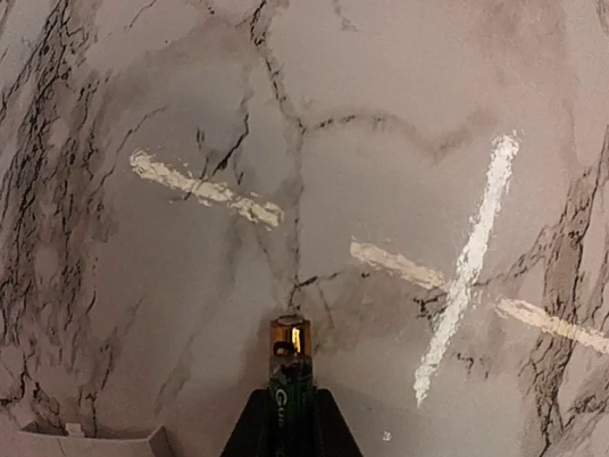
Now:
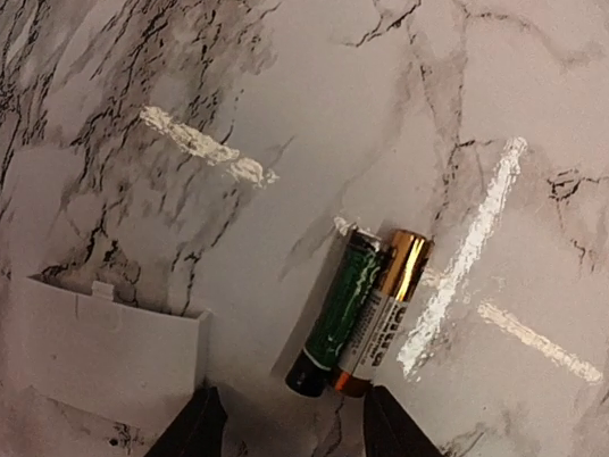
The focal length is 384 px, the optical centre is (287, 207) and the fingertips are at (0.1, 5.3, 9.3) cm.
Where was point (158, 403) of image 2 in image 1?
out of view
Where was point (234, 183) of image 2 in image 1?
[106, 340]
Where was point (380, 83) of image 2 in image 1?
[210, 234]
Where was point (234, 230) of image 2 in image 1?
[114, 377]
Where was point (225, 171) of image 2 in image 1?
[97, 330]
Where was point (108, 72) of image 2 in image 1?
[3, 244]
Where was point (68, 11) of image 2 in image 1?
out of view
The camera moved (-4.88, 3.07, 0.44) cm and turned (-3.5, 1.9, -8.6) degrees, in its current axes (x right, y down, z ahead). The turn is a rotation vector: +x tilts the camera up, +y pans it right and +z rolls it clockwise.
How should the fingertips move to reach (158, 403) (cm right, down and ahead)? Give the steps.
Match in image 1: out of view, so can't triangulate
Depth by eye ≈ 8.9 cm
Right of the camera ≈ -3.4 cm
Down from the camera ≈ 5.2 cm
From the fingertips = (right, down, depth) − fingertips = (-3.4, 5.2, 8.9) − (0.1, 5.3, 9.3) = (-3.5, -0.1, -0.4) cm
Would the fingertips close on that exact spot? maybe
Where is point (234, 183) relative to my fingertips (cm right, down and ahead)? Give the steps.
Match in image 1: (106, 340)
Lens distortion: too large to triangulate
Depth by eye ≈ 9.7 cm
Right of the camera = (x − centre x) × depth ÷ focal length = (234 − 287) × 9.7 ÷ 384 = -1.3 cm
Down from the camera = (y − centre y) × depth ÷ focal length = (183 − 207) × 9.7 ÷ 384 = -0.6 cm
From the fingertips = (right, down, depth) − fingertips = (-1.3, -0.6, 9.7) − (0.1, 5.3, 9.3) = (-1.4, -5.9, 0.4) cm
Would the fingertips close on that exact spot? no
